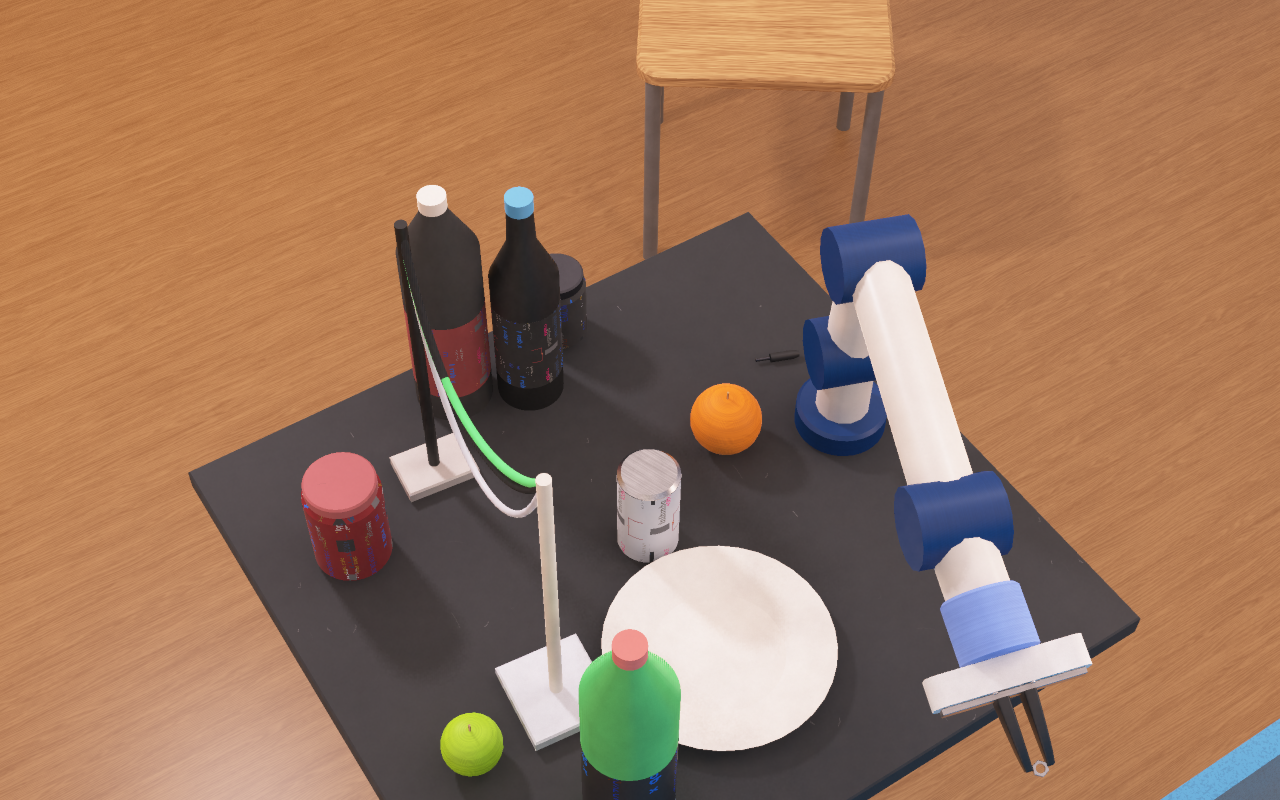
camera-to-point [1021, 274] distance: 3.2 meters.
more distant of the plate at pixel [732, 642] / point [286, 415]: Point [286, 415].
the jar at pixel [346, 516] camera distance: 1.7 meters.
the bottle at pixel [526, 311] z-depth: 1.8 meters.
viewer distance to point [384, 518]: 1.8 meters.
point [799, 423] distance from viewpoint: 1.9 meters.
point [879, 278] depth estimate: 1.7 meters.
